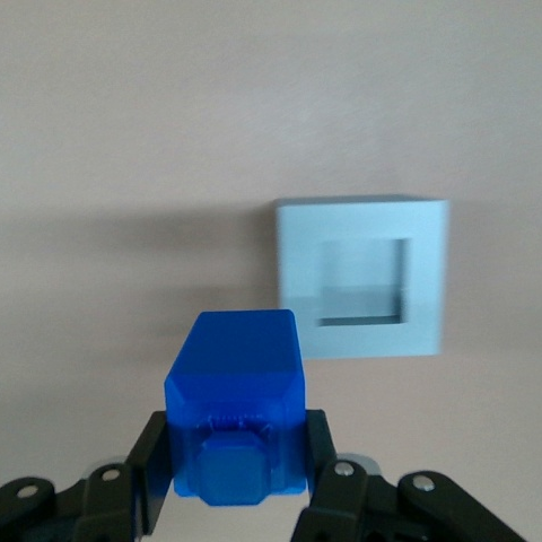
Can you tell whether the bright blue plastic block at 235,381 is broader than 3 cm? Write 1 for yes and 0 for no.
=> 1
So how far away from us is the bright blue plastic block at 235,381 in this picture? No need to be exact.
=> That's 6 in.
